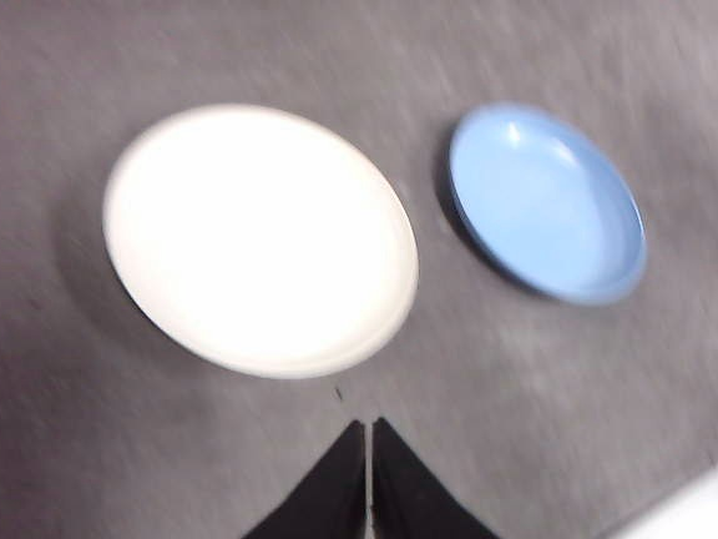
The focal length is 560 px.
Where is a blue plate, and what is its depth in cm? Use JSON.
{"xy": [547, 203], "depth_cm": 51.8}
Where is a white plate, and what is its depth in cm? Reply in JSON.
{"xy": [262, 238], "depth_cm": 38.9}
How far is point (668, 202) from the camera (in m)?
0.60
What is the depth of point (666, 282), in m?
0.54
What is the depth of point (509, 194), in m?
0.50
